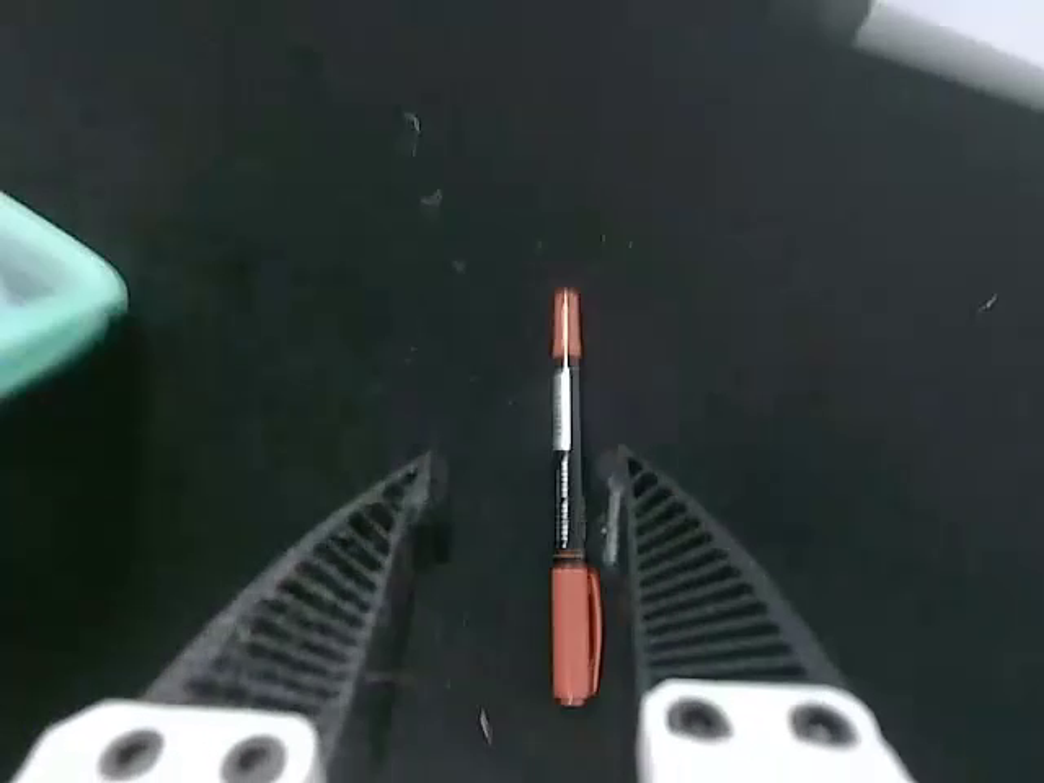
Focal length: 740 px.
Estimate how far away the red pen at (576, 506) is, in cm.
26.3
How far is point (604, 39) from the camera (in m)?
0.335
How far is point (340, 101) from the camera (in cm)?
29.4
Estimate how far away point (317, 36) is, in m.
0.302
